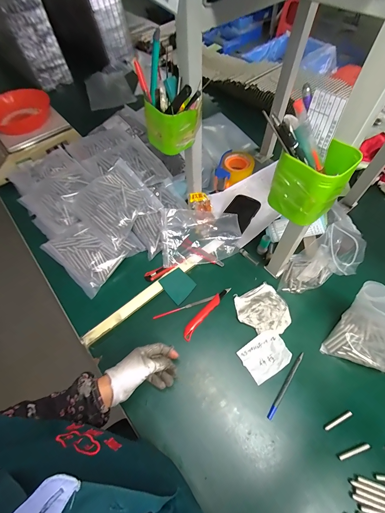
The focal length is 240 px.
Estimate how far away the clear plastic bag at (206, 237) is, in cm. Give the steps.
Opposite edges: (160, 237), (240, 237)
Physical size parallel to the image plane ≈ 20.2 cm
Size in the image = 240 − 160 = 80 px
Distance = focal length × physical size ÷ size in the image = 240 × 20.2 ÷ 80 = 60.6 cm
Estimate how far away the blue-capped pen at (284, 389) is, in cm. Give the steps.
Opposite edges: (302, 352), (268, 419)
Physical size parallel to the image plane ≈ 14.5 cm
Size in the image = √((302 − 268)² + (419 − 352)²) = 75 px
Distance = focal length × physical size ÷ size in the image = 240 × 14.5 ÷ 75 = 46.4 cm
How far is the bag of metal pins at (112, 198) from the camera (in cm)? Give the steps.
Opposite edges: (88, 227), (139, 179)
Physical size parallel to the image plane ≈ 18.2 cm
Size in the image = √((139 − 88)² + (227 − 179)²) = 70 px
Distance = focal length × physical size ÷ size in the image = 240 × 18.2 ÷ 70 = 62.4 cm
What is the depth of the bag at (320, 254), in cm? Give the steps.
Opposite edges: (343, 209), (277, 290)
Physical size parallel to the image plane ≈ 21.6 cm
Size in the image = √((343 − 277)² + (290 − 209)²) = 104 px
Distance = focal length × physical size ÷ size in the image = 240 × 21.6 ÷ 104 = 49.8 cm
